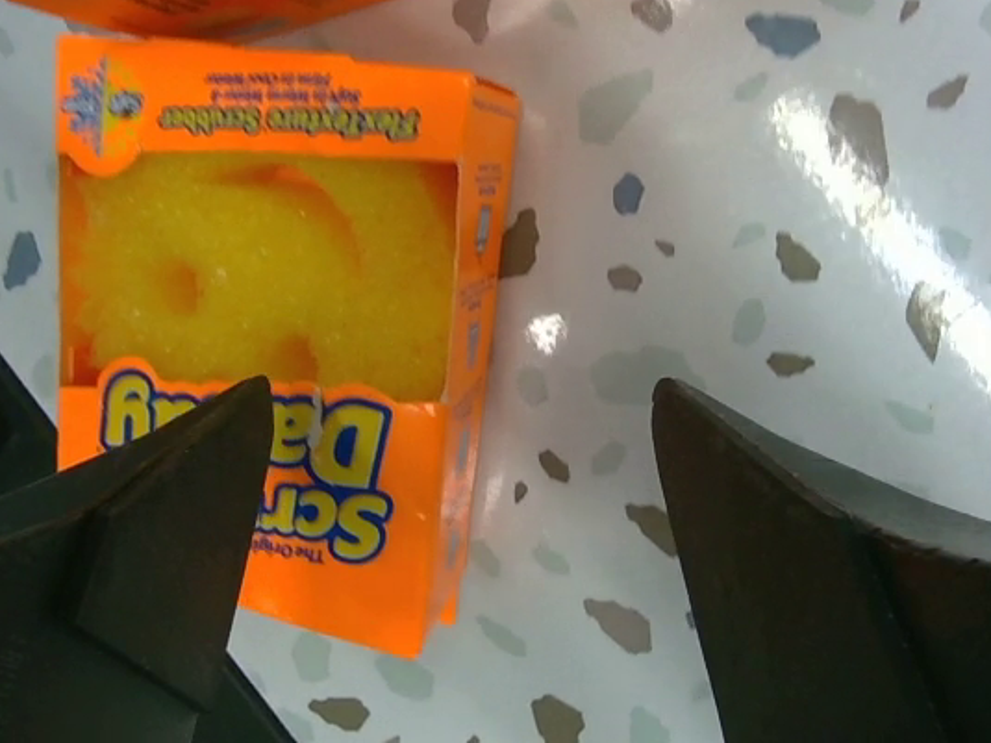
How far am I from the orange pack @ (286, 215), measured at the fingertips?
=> The distance from the fingertips to the orange pack @ (286, 215) is 5.5 centimetres.
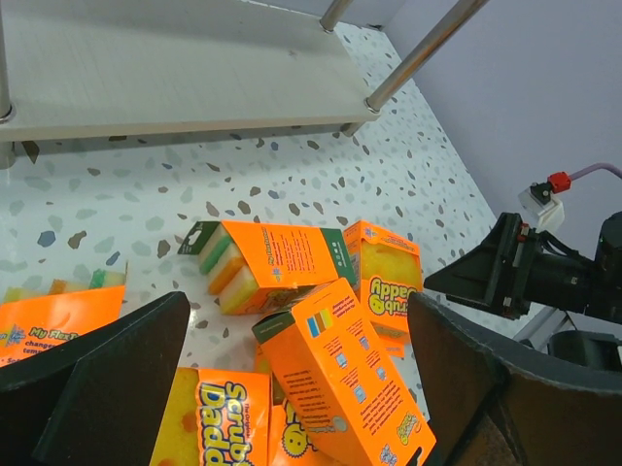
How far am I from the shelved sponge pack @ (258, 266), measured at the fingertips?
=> The distance from the fingertips to the shelved sponge pack @ (258, 266) is 19.3 centimetres.
